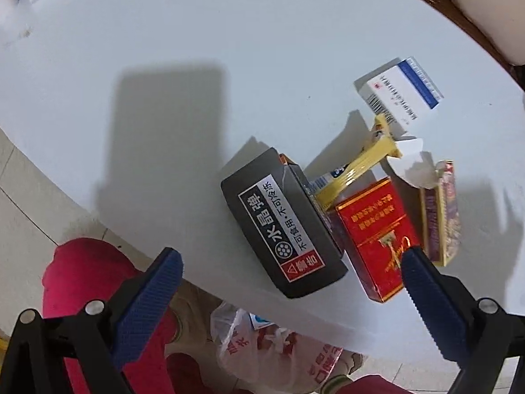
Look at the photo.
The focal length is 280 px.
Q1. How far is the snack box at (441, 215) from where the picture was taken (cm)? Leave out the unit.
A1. 19.3

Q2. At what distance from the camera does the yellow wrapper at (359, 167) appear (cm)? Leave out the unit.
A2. 19.4

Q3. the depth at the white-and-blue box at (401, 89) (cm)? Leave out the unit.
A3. 25.0

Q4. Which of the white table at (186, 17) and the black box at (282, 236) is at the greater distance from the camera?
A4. white table

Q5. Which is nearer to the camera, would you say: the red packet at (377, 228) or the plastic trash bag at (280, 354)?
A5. red packet

